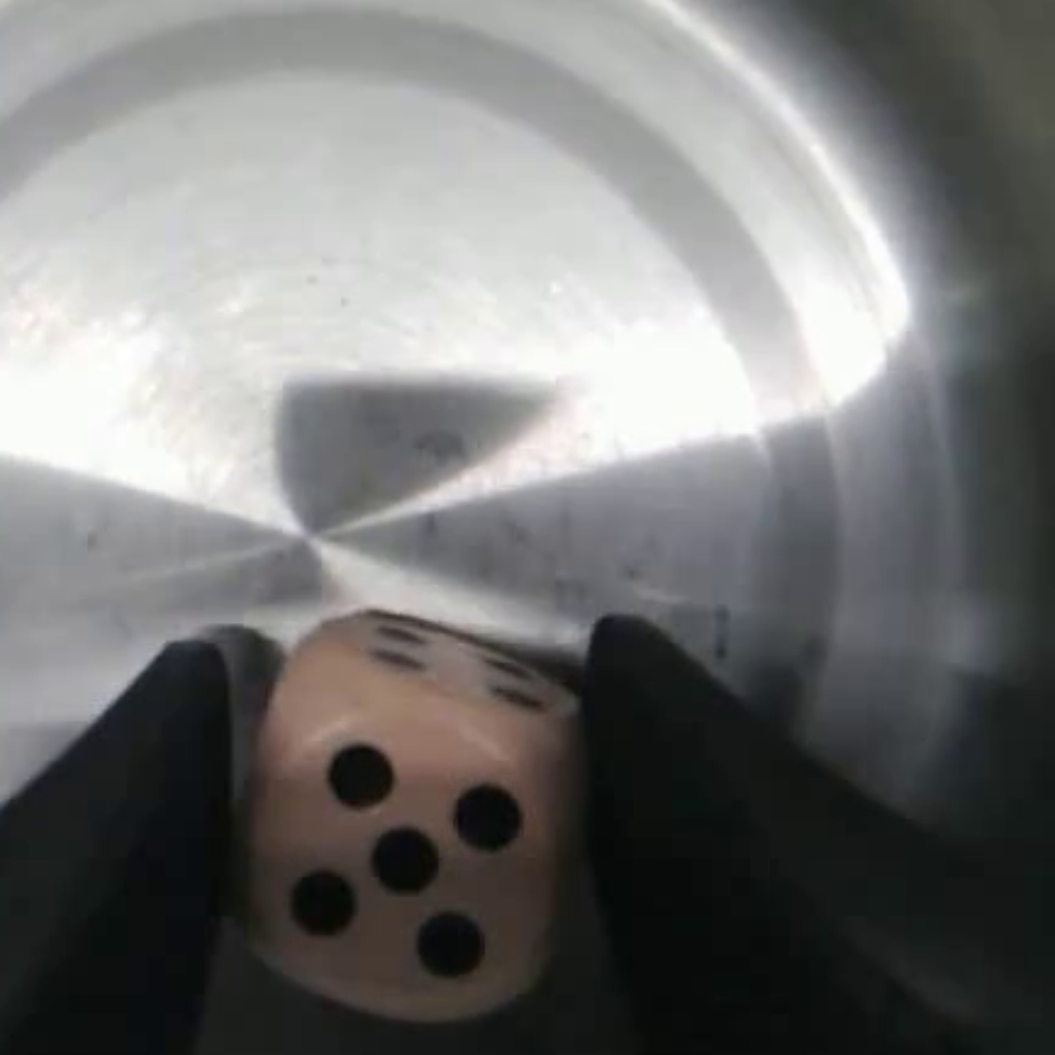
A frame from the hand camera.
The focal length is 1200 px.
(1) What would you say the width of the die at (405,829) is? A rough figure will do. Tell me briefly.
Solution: Somewhere near 3 centimeters.
